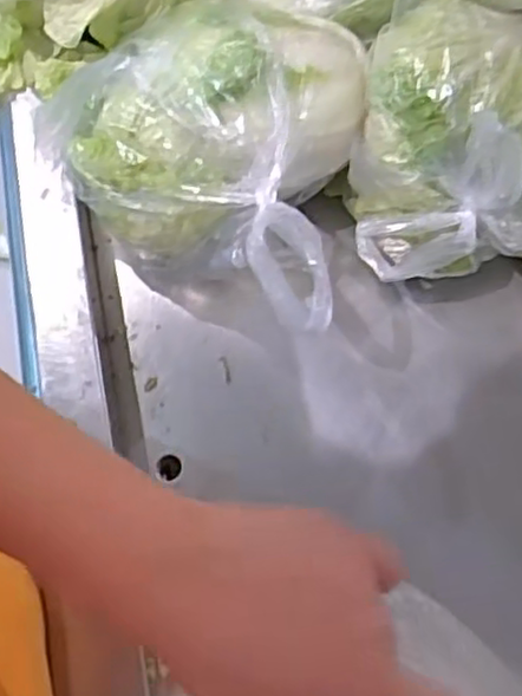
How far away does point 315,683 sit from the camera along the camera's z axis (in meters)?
0.329

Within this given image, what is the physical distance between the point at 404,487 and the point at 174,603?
282 mm

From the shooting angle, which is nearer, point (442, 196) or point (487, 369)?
point (442, 196)

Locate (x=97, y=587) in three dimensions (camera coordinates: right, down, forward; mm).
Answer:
(-64, 92, 322)

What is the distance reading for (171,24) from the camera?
0.565 meters

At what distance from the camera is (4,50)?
66.2 cm

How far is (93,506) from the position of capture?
1.057 ft

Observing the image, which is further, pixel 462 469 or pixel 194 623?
pixel 462 469

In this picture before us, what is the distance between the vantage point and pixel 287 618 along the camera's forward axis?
1.071ft

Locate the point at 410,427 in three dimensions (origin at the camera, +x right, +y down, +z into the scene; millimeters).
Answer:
(103, 54, 582)

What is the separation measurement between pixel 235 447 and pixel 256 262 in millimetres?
158

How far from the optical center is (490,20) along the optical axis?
0.503 m

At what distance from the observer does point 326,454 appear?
581mm

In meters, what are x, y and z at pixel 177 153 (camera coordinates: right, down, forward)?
(-0.056, -0.132, 0.530)

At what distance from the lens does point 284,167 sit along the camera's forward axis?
52.0cm

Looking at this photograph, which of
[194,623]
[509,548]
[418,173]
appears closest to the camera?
[194,623]

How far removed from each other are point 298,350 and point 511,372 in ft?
0.497

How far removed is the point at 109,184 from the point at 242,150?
101 millimetres

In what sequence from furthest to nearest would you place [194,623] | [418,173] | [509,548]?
[509,548] > [418,173] > [194,623]

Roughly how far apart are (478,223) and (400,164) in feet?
0.202

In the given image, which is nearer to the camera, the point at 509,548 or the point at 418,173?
the point at 418,173

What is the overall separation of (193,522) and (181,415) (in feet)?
0.906

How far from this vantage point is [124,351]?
0.624 m
